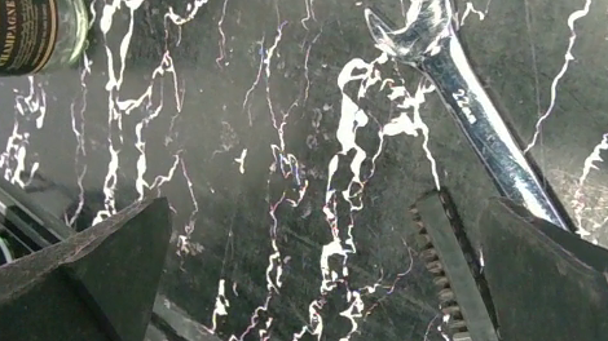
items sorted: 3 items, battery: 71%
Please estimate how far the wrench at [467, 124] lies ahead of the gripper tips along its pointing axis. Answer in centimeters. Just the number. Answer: 8.6
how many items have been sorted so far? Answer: 3 items have been sorted so far.
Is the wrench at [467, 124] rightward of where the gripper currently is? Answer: Yes.
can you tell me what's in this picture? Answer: a shiny wrench, part of a glass bottle with a dark label and a dark toothed strip lie on a dark surface with white streaks, with two dark gripper fingers at the edges.
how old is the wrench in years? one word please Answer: unknown
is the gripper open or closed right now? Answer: it's open
